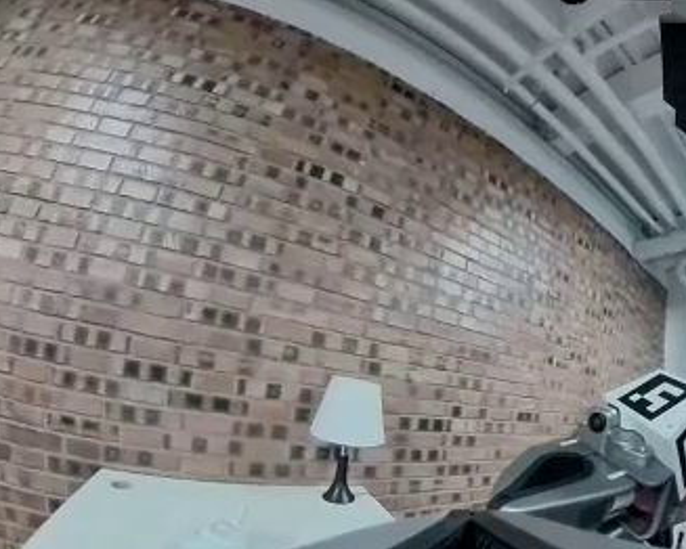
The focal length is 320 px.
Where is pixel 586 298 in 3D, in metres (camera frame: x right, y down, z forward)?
(1.348, 0.069, 1.445)

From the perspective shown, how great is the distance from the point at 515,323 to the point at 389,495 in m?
0.90

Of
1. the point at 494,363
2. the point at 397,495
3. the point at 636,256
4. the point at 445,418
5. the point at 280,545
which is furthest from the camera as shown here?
the point at 636,256

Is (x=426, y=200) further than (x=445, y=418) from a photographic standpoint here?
Yes

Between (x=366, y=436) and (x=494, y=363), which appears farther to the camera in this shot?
(x=494, y=363)

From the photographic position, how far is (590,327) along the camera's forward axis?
141.4 cm

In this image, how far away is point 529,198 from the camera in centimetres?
143.3

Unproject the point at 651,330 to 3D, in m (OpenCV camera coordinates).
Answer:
(2.376, 0.299, 1.690)

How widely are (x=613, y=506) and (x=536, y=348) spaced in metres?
1.35

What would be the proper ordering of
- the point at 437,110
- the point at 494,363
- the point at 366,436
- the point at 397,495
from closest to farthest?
the point at 366,436
the point at 397,495
the point at 494,363
the point at 437,110

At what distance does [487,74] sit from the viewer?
4.707 ft

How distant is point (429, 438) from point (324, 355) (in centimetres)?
48.8

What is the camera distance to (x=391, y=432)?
0.98 metres

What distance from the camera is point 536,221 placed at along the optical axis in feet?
4.66

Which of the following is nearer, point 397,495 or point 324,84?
point 397,495

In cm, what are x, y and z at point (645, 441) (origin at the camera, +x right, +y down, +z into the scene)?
(19.6, 10.4, 12.4)

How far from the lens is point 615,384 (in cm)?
140.9

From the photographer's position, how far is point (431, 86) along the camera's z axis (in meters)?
1.36

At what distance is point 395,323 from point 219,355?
55.6cm

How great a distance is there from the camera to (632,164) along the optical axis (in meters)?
1.28

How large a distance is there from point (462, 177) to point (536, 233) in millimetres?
486

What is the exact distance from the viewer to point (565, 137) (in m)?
1.35

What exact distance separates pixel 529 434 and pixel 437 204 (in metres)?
1.11
